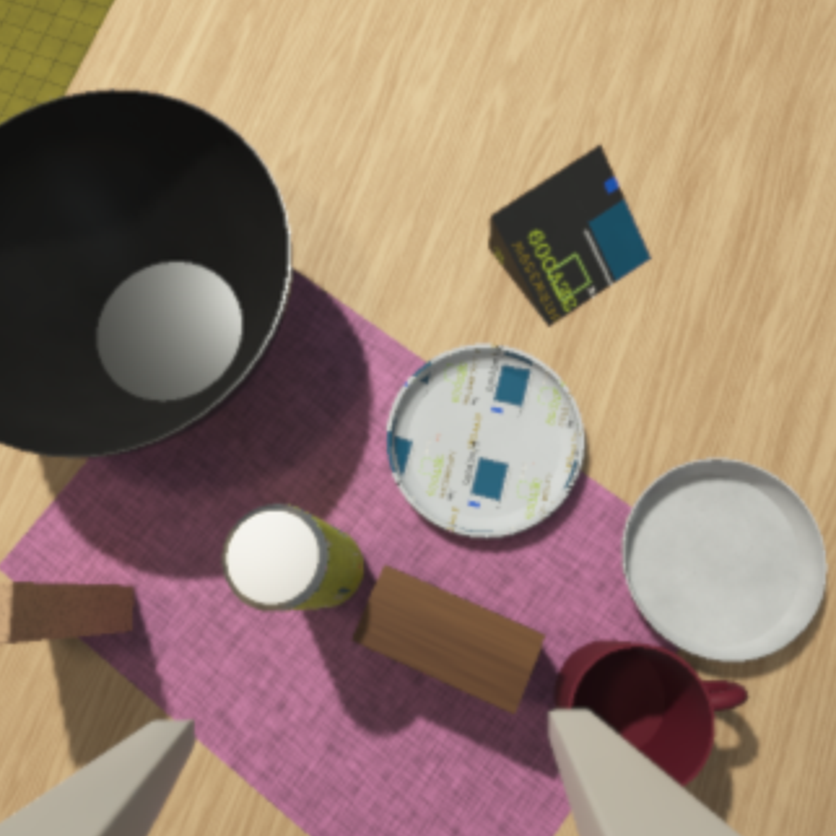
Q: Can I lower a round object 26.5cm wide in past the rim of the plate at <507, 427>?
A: no
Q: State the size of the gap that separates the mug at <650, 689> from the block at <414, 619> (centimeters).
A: 2.3cm
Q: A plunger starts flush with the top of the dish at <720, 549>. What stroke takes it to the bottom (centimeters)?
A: 1.9cm
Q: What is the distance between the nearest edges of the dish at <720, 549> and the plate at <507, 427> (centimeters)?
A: 4.1cm
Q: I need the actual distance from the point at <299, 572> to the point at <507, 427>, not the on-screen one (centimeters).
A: 19.9cm
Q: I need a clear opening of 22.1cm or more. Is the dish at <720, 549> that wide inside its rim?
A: no
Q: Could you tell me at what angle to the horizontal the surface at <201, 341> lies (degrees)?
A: 0 deg
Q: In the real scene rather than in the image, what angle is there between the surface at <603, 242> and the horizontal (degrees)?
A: 31 deg
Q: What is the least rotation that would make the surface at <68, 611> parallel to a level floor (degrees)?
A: 90 deg
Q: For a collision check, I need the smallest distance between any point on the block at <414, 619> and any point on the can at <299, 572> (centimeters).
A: 1.9cm
